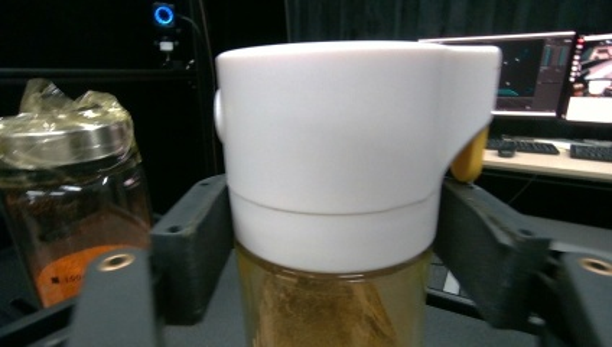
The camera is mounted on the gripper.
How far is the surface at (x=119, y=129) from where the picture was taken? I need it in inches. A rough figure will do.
5 inches
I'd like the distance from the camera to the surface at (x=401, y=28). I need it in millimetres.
2116 millimetres
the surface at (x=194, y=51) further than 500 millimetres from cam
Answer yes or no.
yes
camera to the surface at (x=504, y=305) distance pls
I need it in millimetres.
66 millimetres
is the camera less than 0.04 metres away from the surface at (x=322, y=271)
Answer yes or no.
no
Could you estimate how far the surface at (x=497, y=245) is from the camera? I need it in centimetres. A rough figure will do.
7 centimetres
